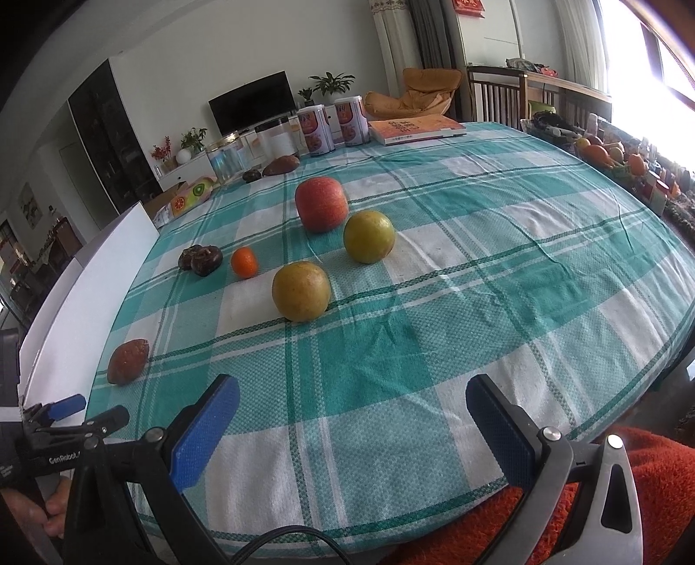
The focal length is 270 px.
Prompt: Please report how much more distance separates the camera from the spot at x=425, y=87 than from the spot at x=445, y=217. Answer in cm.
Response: The gap is 143.6 centimetres.

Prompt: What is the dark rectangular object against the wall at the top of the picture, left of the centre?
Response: It is a flat-screen television.

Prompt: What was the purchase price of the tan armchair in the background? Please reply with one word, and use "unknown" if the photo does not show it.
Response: Unknown

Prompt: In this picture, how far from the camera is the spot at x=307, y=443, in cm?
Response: It's about 15.3 centimetres away.

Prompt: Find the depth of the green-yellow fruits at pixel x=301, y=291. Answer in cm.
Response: 20.1 centimetres from the camera.

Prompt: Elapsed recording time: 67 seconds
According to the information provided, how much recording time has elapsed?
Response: The elapsed recording time is 67 seconds.

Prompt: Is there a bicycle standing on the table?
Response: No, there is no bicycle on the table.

